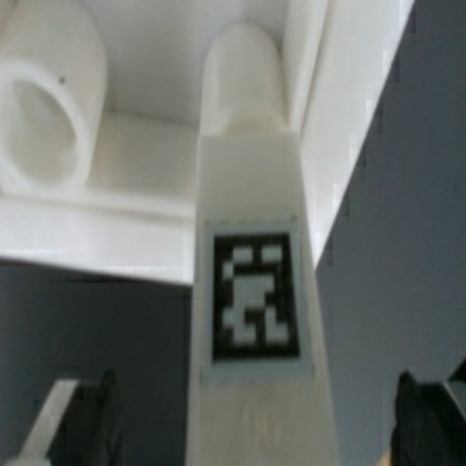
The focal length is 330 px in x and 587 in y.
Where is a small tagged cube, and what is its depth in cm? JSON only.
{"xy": [256, 327], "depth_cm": 7.8}
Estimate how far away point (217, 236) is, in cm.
8.7
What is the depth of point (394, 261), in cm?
18.7
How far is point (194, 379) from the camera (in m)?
0.07
